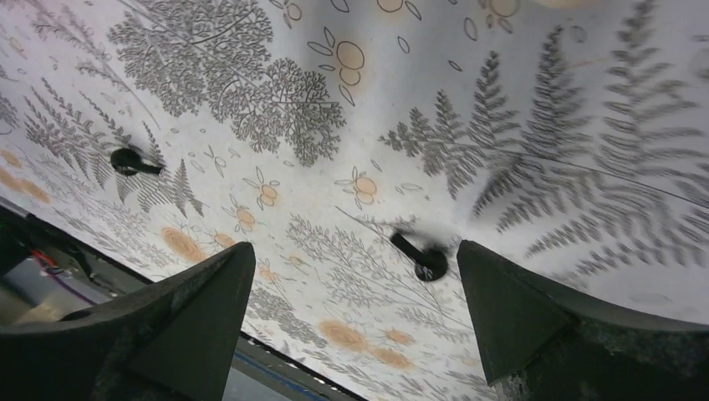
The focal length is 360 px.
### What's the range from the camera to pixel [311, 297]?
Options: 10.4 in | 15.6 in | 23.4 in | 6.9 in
10.4 in

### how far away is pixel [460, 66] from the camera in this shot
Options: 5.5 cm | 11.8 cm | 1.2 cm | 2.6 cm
11.8 cm

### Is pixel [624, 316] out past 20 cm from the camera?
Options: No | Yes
No

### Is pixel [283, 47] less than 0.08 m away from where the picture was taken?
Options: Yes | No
No

